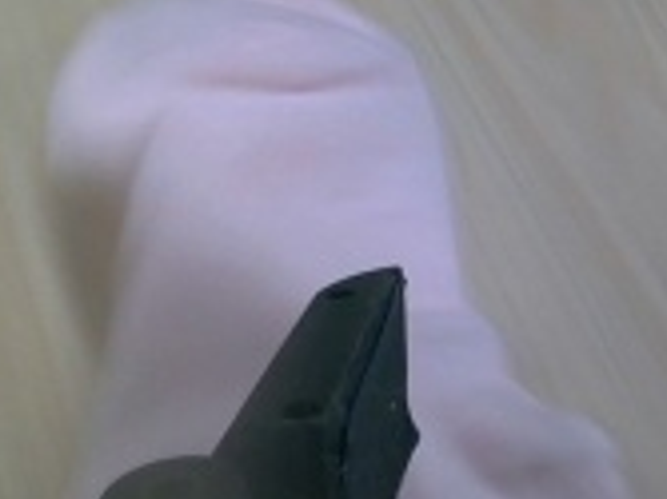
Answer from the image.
Input: Estimate the distance that separates the point at (49, 257) and the point at (217, 473). (Unit: mm)
Output: around 145 mm
Input: Estimate the distance that separates the point at (589, 177) and the point at (429, 25). (Unit: mm)
Output: around 64 mm
Input: Estimate the distance that separates the point at (441, 417) and the point at (533, 189). (Unit: mm)
Output: around 67 mm
Input: camera to the point at (441, 417) distance pls
(Unit: mm)
Output: around 181 mm
Input: Which one's nearer, the point at (589, 177) or the point at (217, 473)?
Output: the point at (217, 473)
Input: How far is the point at (429, 25) from where the picture was taken (mm)?
Output: around 244 mm
Input: What's the camera's distance to the point at (49, 257) (mm)?
Output: around 206 mm
Input: From this vantage point, how far off is the point at (533, 189) (mm)?
Output: around 214 mm
